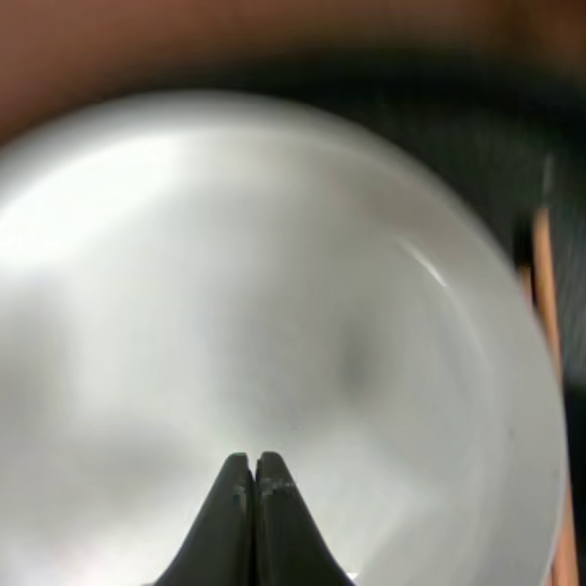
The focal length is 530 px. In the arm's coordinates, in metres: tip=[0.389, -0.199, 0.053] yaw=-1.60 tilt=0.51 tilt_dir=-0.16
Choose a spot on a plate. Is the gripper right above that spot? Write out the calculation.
Plate: pixel (199, 284)
Where the gripper would land: (242, 418)
Gap right in the image ≈ -0.013 m
Gap up in the image ≈ 0.040 m
Image right, in the arm's axes = (cos(yaw), sin(yaw)) = (cos(-1.60), sin(-1.60)) = (-0.029, -1.000)
Image up, in the arm's axes = (-sin(yaw), cos(yaw)) = (1.000, -0.029)
Move = gap right * image right + gap up * image up = -0.013 * (-0.029, -1.000) + 0.040 * (1.000, -0.029) = (0.040, 0.012) m
New position = tip + move = (0.389, -0.199) + (0.040, 0.012) = (0.429, -0.187) m
Distance to move = sqrt(0.040^2 + 0.012^2) = 0.042 m
Lined up (within 0.02 m)? 0.042 >= 0.02, so no
